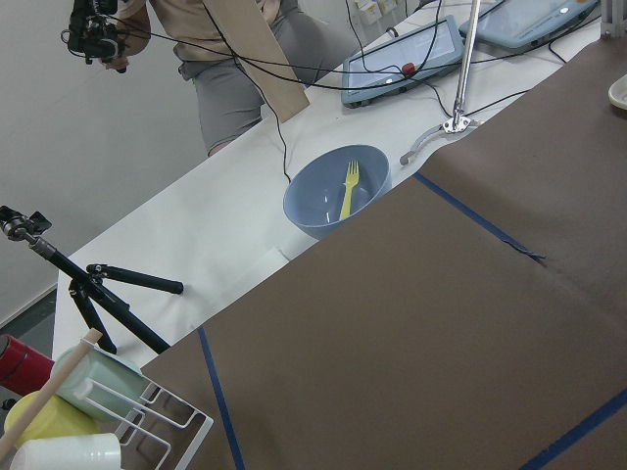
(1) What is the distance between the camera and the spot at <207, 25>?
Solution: 54.4 inches
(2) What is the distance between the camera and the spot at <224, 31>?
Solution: 40.9 inches
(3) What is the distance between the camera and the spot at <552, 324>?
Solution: 17.8 inches
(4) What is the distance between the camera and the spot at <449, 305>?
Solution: 20.4 inches
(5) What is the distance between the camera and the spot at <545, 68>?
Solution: 34.2 inches
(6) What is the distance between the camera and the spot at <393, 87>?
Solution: 40.3 inches
